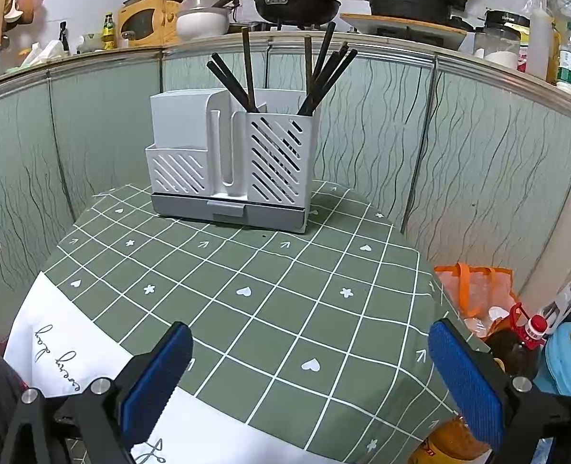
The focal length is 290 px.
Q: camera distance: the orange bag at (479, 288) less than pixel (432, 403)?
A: no
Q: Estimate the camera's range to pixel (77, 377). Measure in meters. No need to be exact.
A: I'd estimate 0.19 m.
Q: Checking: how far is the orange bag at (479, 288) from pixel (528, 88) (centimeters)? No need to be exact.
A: ~52 cm
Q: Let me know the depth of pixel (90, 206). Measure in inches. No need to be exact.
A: Maybe 18 in.
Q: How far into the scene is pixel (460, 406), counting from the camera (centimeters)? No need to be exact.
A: Somewhere near 7 cm.
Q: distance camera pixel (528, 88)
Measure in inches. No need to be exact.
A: It's about 18 in away.
